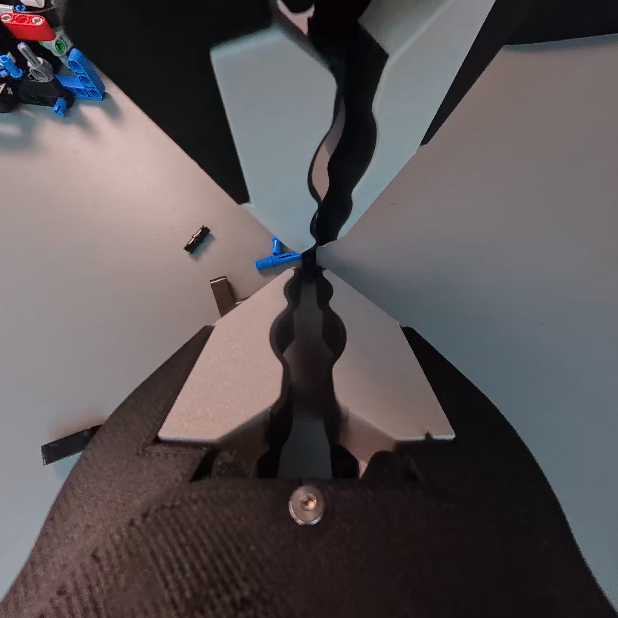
camera-to-part-built model at pixel 9,57 distance: 152 millimeters
the point at 259,320 depth estimate: 99 millimeters
sensor-to-short black pin at pixel 196,243 distance: 154 millimeters
depth order the point at 196,311 vs the point at 519,67 - farther: The point at 519,67
depth reading for the point at 141,314: 147 millimeters
the point at 555,253 camera distance: 164 millimeters
the point at 587,45 depth beyond the point at 103,223: 46 millimeters
